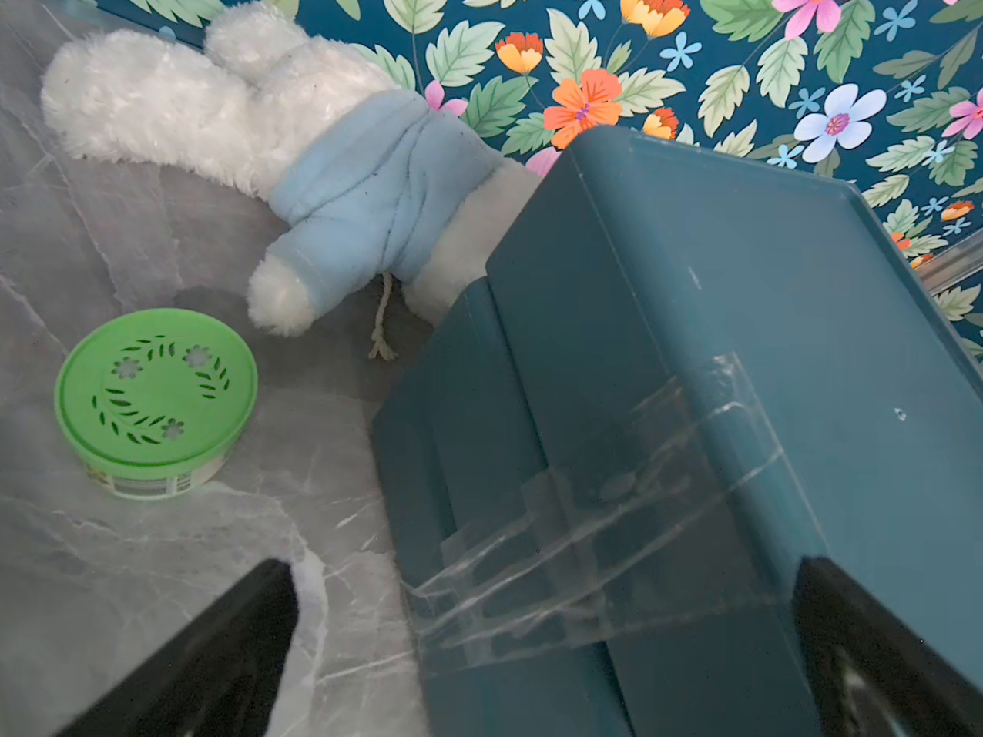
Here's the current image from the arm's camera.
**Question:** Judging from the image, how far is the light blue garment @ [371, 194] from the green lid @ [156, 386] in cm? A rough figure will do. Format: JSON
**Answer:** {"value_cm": 13}

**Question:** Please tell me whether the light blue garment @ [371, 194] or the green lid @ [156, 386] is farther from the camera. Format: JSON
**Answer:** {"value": "light blue garment"}

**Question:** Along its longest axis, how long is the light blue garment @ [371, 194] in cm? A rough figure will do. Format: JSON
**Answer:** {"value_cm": 12}

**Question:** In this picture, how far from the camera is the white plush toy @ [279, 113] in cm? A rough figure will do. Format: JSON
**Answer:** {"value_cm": 28}

